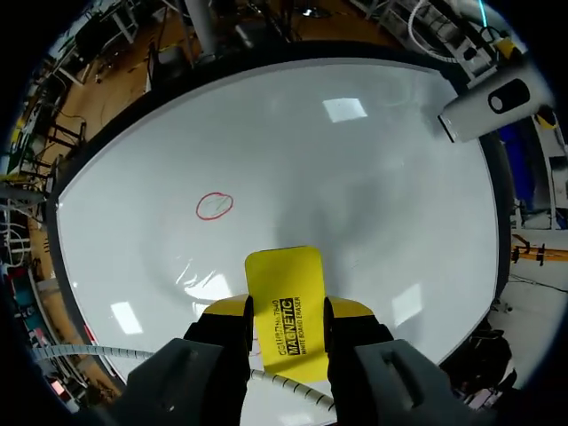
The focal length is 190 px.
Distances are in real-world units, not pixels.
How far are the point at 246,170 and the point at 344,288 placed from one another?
0.521 ft

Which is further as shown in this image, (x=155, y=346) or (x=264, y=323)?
(x=155, y=346)

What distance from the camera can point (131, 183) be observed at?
0.166m

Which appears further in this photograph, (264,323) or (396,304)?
(396,304)

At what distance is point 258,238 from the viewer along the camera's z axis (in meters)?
0.178

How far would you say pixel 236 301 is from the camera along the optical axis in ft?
0.302

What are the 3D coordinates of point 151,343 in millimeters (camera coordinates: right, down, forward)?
(-192, 176, 162)

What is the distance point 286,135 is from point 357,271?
161 mm

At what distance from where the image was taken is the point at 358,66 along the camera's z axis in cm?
19.2

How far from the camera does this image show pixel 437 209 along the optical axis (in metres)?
0.195

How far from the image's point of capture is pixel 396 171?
191mm

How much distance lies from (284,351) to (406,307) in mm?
189

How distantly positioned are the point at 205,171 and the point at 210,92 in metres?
0.105

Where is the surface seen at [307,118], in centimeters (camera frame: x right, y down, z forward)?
(2.1, -10.8, 18.4)

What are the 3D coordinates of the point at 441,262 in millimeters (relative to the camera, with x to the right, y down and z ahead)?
(217, 64, 195)

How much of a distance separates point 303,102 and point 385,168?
12.0cm

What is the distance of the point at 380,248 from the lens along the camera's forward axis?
0.614 feet

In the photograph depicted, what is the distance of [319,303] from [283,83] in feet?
0.743

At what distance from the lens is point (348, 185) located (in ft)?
0.608

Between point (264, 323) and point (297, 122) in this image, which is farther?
point (297, 122)

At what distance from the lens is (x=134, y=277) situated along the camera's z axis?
0.164m
